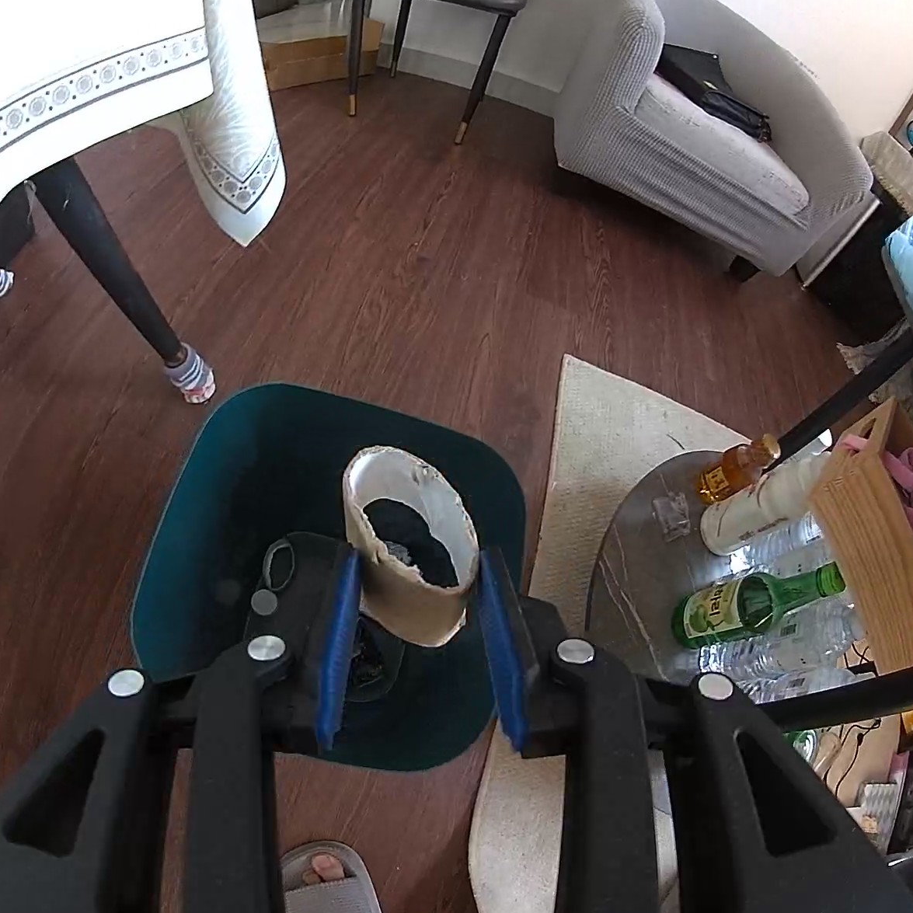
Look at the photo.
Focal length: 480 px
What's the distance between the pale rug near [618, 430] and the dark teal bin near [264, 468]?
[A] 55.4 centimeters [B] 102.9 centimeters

A

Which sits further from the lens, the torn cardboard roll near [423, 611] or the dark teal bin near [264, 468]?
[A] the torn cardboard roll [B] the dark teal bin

B

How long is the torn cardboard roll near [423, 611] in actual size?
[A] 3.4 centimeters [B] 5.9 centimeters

B

